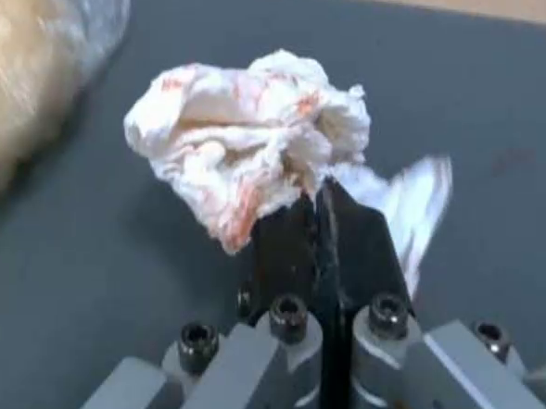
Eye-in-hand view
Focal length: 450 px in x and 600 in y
camera-nearest of the spot at x=272, y=25 and the spot at x=39, y=154: the spot at x=39, y=154
camera-nearest of the spot at x=455, y=119 and the spot at x=36, y=108: the spot at x=36, y=108
depth to the spot at x=94, y=176: 5.4 inches
measured depth of the spot at x=87, y=152: 5.6 inches
distance the spot at x=87, y=152 to the spot at x=39, y=154: 0.6 inches
lens-to-spot at x=505, y=215 distance: 5.1 inches
measured distance the spot at x=272, y=25 to the spot at x=455, y=119: 3.0 inches
line length the spot at x=36, y=108 to the spot at x=94, y=176: 0.8 inches
